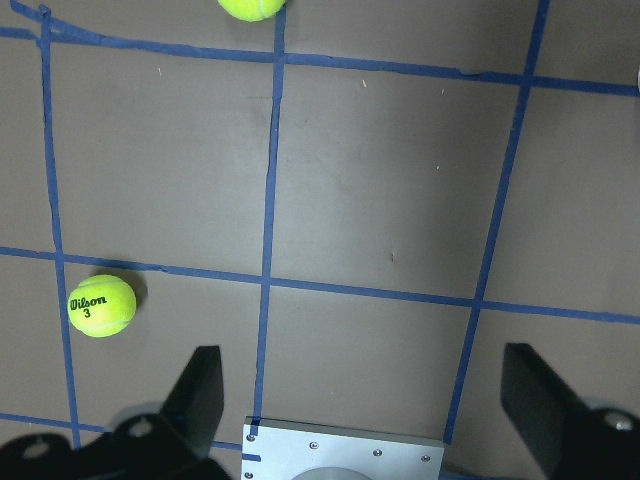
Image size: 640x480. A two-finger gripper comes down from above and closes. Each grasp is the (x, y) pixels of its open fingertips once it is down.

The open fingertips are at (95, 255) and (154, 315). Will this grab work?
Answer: No

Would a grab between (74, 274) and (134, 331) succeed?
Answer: Yes

